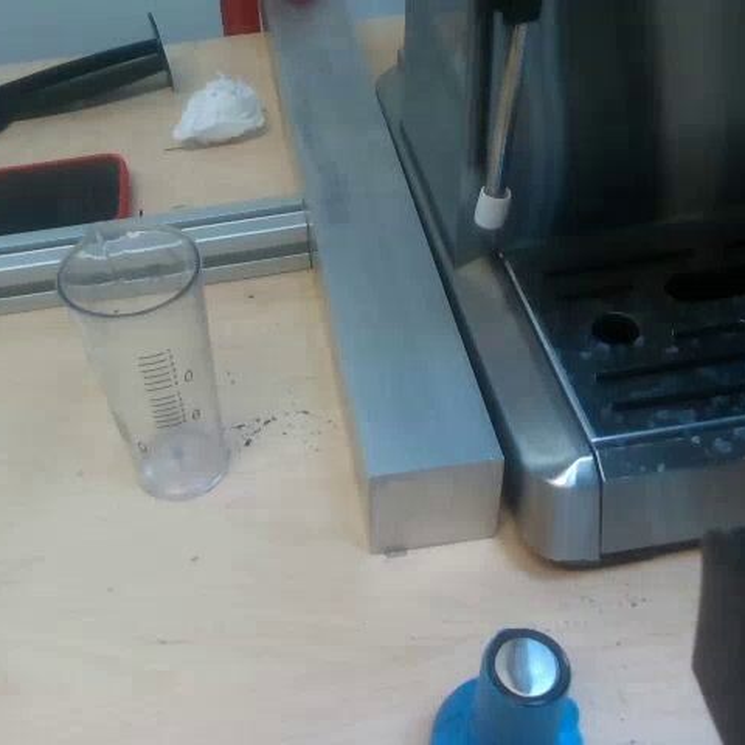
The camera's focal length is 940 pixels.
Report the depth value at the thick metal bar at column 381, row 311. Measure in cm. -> 40cm
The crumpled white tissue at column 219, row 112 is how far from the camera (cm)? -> 58cm
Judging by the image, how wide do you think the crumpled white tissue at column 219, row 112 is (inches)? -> 2in
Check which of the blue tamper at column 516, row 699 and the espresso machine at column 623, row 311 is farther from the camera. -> The espresso machine
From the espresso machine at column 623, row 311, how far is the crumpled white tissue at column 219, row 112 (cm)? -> 30cm
